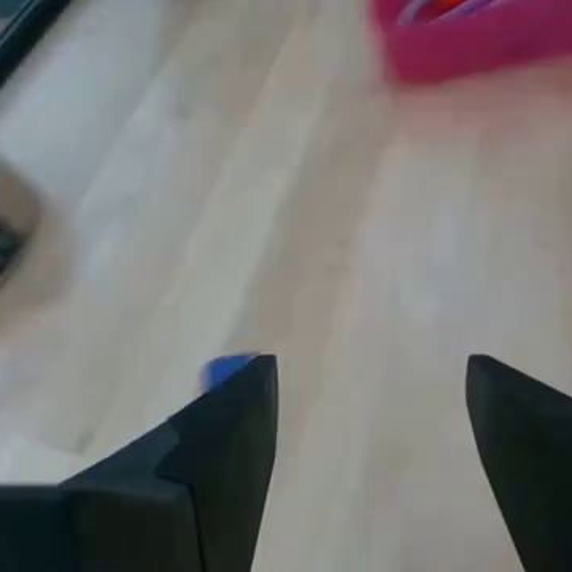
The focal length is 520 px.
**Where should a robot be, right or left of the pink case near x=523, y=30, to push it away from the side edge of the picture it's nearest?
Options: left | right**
right

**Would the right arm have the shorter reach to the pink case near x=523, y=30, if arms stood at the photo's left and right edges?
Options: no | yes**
yes

